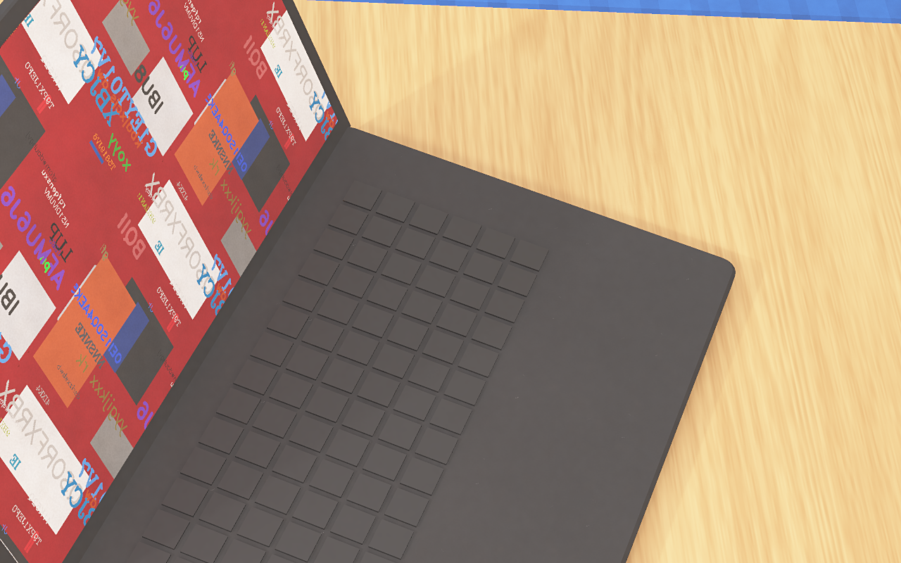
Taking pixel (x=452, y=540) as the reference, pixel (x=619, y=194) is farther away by 166 millimetres.
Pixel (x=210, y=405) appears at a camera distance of 880 millimetres.
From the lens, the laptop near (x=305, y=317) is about 919 millimetres away.
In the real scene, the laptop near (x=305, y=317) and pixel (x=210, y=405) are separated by 71 millimetres, point to point.
